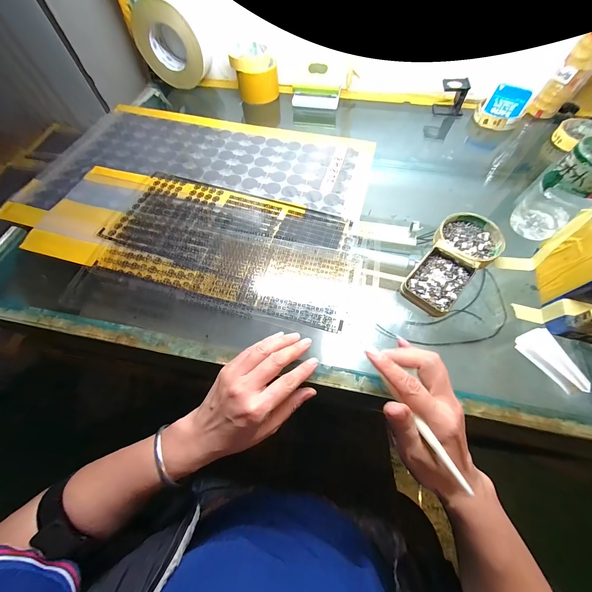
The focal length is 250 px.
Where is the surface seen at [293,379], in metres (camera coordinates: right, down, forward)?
(-0.003, 0.083, 0.247)

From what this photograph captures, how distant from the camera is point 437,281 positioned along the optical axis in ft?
1.05

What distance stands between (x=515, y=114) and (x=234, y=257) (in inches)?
23.56

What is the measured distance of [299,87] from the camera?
0.53 metres

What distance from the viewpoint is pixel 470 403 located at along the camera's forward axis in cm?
26.8

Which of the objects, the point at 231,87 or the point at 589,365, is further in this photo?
the point at 231,87

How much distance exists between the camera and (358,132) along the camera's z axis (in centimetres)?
65.2

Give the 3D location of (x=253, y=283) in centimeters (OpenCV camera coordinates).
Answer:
(-5.6, -1.6, 32.9)

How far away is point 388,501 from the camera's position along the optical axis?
421mm

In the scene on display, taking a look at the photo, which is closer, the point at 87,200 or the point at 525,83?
the point at 87,200

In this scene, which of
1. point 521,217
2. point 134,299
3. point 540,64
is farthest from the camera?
point 540,64

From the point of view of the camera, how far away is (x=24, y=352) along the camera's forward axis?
1.627 feet

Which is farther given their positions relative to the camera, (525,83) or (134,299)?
(525,83)

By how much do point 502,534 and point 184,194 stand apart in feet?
1.81

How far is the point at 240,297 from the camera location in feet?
1.06

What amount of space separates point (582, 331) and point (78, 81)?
1368mm

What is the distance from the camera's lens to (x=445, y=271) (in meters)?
0.33

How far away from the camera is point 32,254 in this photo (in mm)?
397

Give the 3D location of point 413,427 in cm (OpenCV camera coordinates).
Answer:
(9.5, 10.6, 20.2)

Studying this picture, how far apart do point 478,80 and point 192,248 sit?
697 millimetres

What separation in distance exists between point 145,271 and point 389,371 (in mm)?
334

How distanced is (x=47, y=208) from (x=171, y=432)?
435mm

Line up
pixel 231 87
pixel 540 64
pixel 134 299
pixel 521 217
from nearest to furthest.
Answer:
pixel 134 299 → pixel 521 217 → pixel 540 64 → pixel 231 87
